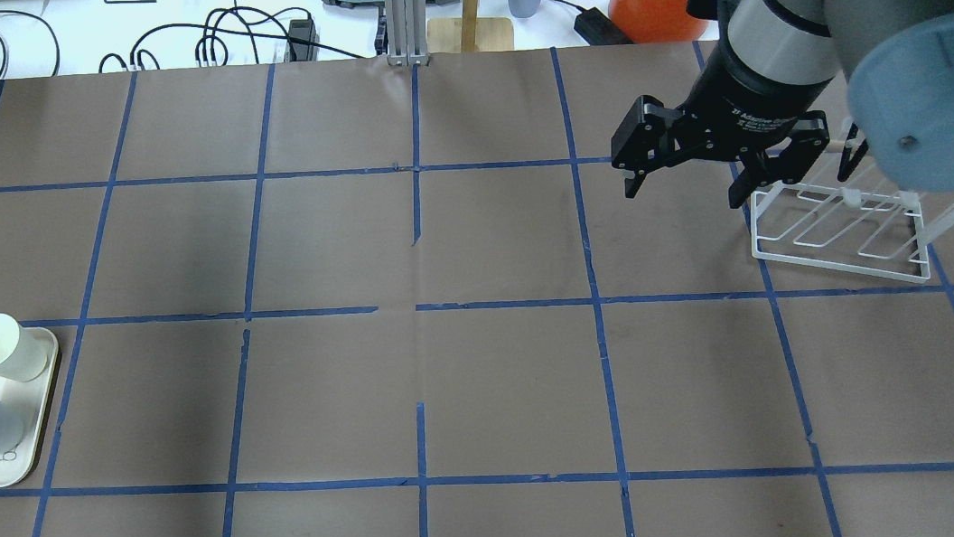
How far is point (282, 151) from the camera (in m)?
1.010
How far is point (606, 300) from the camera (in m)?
0.871
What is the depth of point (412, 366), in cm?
84.9
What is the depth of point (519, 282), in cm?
89.0
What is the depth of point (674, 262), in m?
0.891
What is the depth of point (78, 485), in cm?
80.6
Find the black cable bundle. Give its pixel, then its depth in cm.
(296, 31), 120.4 cm
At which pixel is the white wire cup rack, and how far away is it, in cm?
(891, 235), 88.7 cm
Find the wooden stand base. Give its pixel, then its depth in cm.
(472, 32), 114.4 cm
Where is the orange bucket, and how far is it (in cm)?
(643, 17), 110.2 cm
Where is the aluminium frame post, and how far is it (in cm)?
(406, 13), 97.0 cm
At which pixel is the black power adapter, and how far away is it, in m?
(597, 29), 1.154 m
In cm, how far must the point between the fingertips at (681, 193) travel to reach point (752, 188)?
5.7
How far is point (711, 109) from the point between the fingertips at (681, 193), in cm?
13.7
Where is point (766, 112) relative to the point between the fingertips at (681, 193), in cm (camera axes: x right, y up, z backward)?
-1.0, 2.3, 15.1
